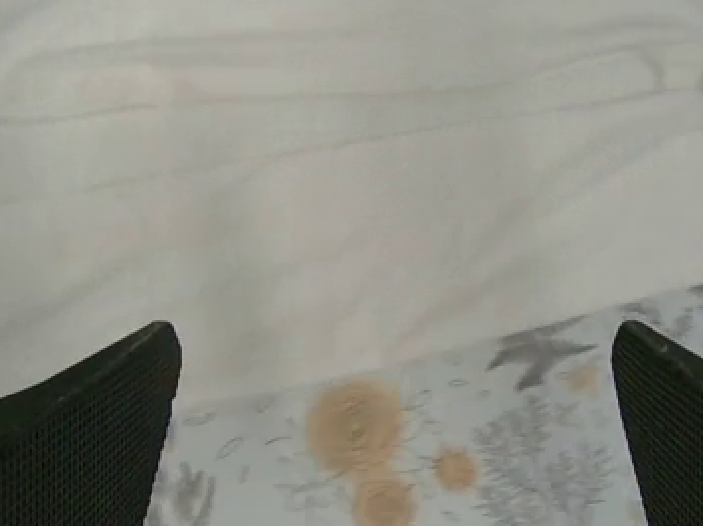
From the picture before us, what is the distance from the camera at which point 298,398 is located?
360mm

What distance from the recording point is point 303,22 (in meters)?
0.363

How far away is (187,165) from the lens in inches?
13.76

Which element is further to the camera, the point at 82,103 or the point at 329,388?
the point at 329,388

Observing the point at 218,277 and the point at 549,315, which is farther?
the point at 549,315

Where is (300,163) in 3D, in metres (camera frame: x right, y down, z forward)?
(-0.023, -0.046, 0.362)

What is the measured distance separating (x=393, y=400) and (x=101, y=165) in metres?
0.169

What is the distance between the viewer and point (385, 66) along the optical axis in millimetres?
371

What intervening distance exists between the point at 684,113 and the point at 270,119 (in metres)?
0.225

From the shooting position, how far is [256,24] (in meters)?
0.357

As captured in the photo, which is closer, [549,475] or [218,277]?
[218,277]

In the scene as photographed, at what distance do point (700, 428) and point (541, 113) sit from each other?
1.002 feet

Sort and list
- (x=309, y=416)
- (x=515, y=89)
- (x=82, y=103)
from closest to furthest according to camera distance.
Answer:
(x=82, y=103) → (x=309, y=416) → (x=515, y=89)

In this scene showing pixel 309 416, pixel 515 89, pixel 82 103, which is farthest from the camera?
pixel 515 89

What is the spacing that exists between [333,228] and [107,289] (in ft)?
0.337

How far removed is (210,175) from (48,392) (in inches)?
9.86

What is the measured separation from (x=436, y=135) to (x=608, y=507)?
0.695 feet

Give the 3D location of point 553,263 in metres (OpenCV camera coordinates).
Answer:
(0.102, 0.000, 0.389)

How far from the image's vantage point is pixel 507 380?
1.266 ft

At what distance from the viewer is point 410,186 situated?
1.224ft

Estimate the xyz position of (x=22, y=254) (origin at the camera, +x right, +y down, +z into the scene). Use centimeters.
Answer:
(-13.7, -0.4, 33.3)

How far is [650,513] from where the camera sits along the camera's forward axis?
0.127 metres

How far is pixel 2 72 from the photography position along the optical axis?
33.2 centimetres
